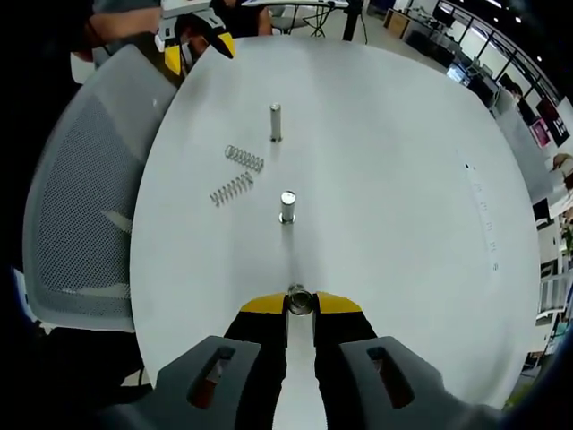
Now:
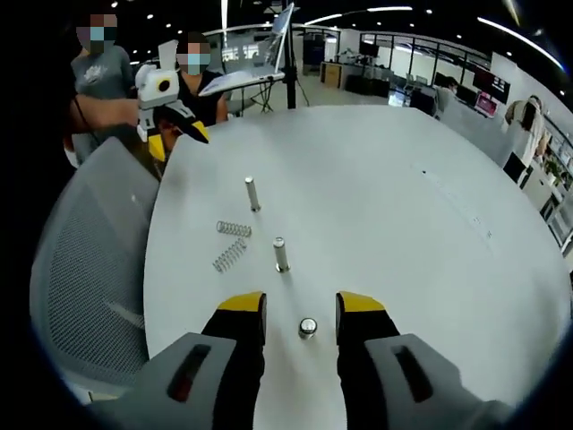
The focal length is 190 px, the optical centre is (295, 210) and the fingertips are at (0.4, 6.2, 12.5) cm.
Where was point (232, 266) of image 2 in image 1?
[231, 201]
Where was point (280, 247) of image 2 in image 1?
[289, 204]
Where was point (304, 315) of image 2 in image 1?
[297, 276]
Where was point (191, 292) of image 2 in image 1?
[181, 223]
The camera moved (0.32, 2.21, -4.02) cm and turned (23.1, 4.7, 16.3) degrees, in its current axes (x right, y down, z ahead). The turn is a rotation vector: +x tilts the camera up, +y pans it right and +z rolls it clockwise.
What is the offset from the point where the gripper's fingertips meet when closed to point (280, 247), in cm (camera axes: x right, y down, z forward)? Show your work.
Match in image 1: (289, 204)
Lens distortion: small
Corrected for the turn = (289, 204) rotated by (-23.1, -4.7, -16.3) degrees = (282, 288)
Shift in y = 288 - 247 = 41 px
Pixels from centre = 288 - 210 = 78 px
Depth = (focal length * move down - pixels from centre * move ahead) / shift = (190 * 2.21 - 78 * (-4.02)) / 41 = (419.9 - (-313.56)) / 41 = 733.46 / 41 = 17.9 cm
Right of the camera = (x - centre x) * depth / focal length = (280 - 295) * 17.9 / 190 = -1.4 cm
Down from the camera = (y - centre y) * depth / focal length = (247 - 210) * 17.9 / 190 = 3.5 cm
Offset = (right, down, depth) - fingertips = (-1.4, 3.5, 17.9) - (0.4, 6.2, 12.5) = (-1.8, -2.7, 5.4) cm
Would closing now pinch that exact spot? no
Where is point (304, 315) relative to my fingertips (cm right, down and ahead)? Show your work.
Match in image 1: (297, 276)
Lens distortion: too large to triangulate
Estimated depth: about 18.3 cm
Right of the camera: about 1.0 cm
Down from the camera: about 11.5 cm
Offset = (right, down, depth) - fingertips = (1.0, 11.5, 18.3) - (0.4, 6.2, 12.5) = (0.6, 5.3, 5.8) cm
Would closing now pinch that exact spot? no
